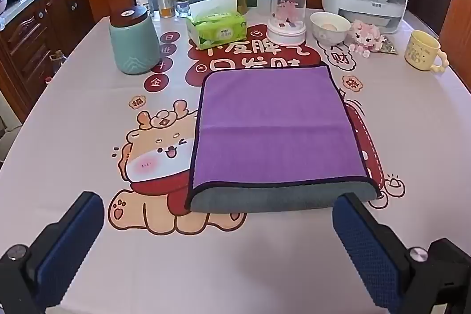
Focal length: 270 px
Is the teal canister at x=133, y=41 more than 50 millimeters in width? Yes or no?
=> yes
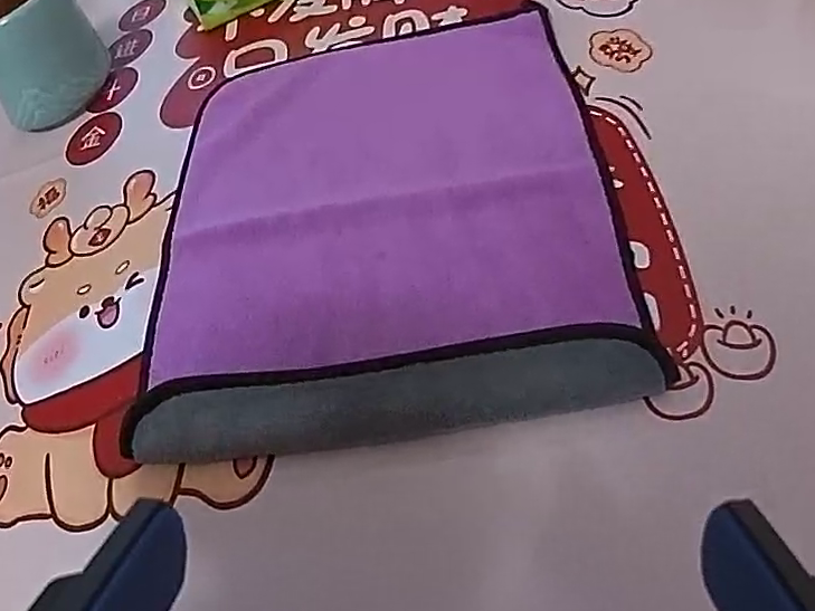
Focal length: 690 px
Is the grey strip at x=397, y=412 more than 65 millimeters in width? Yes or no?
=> no
